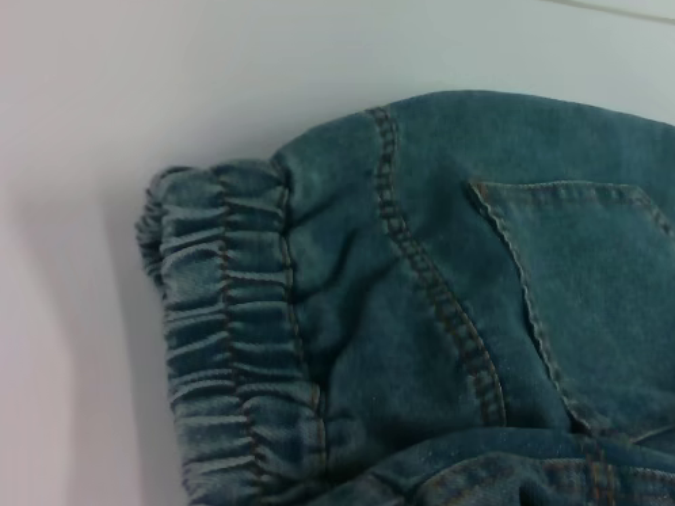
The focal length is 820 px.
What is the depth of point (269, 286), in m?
0.261
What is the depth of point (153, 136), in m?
0.280
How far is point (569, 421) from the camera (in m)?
0.296
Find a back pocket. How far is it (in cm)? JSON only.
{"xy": [628, 314], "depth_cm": 34.7}
